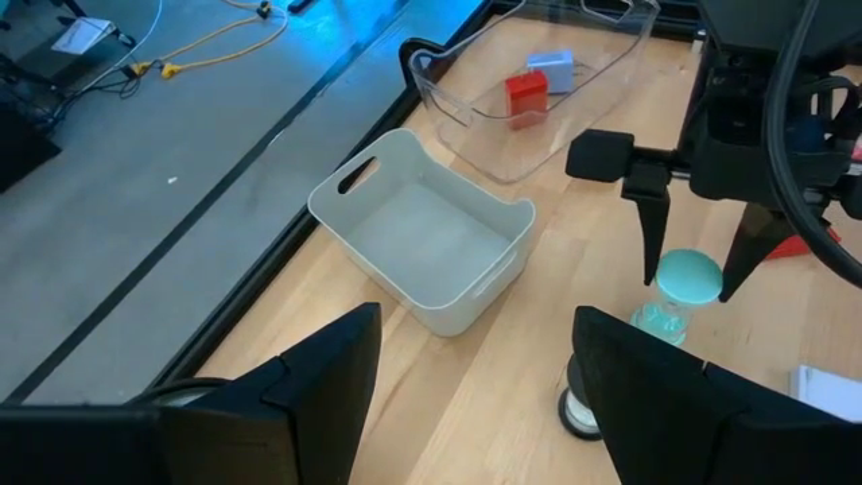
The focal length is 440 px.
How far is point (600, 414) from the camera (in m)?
0.092
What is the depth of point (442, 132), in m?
0.545
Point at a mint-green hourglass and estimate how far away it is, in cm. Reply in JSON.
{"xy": [690, 271], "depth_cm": 30.6}
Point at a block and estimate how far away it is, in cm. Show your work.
Location: (555, 62)
Edges: (550, 53), (550, 93)
Apparent size = 93 - 53 = 40 px
True size ≈ 4.9 cm
Depth = focal length * true size / apparent size = 440 * 4.9 / 40 = 53.9 cm
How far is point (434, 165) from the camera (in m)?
0.472
